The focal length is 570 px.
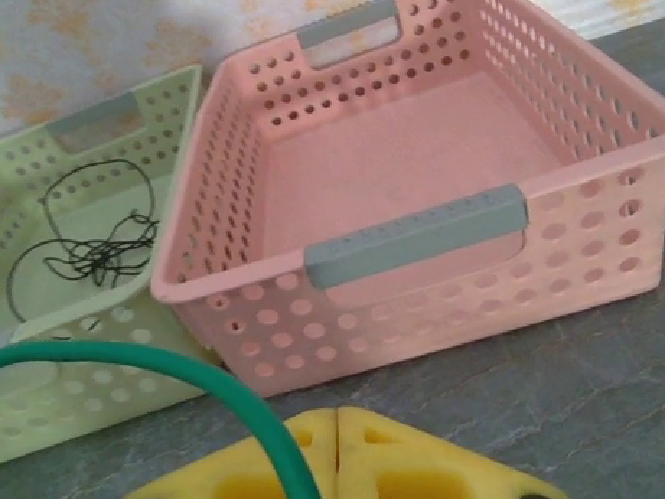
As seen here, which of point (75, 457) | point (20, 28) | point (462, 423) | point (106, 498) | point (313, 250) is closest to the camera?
point (313, 250)

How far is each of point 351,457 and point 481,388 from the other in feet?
0.580

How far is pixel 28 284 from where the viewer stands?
1.416ft

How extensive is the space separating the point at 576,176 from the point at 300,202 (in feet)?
0.748

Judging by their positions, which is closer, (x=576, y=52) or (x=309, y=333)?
(x=309, y=333)

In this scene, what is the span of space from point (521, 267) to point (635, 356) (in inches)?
2.30

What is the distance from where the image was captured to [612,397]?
8.49 inches

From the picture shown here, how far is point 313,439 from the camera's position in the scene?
0.080m

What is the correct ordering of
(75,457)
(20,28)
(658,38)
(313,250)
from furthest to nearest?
(20,28) > (658,38) > (75,457) > (313,250)

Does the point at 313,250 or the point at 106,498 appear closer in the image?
the point at 313,250

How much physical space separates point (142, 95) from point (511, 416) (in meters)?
0.382

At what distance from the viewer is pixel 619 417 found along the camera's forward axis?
0.686ft

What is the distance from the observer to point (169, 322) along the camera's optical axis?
25.0cm

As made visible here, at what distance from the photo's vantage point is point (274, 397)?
0.890ft

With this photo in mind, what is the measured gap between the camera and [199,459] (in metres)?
0.259

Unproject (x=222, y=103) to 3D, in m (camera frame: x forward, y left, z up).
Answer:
(0.398, 0.078, 0.105)

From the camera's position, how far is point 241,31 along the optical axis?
1.464 feet

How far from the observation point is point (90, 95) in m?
0.481

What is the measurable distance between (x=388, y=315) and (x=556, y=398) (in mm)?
73

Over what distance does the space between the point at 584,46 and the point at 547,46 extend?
0.042 metres

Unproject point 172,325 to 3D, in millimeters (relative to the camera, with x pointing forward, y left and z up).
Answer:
(252, 71, -33)

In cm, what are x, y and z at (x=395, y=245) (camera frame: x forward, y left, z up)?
(19.8, -2.2, 0.1)

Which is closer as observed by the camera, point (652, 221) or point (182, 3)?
point (652, 221)
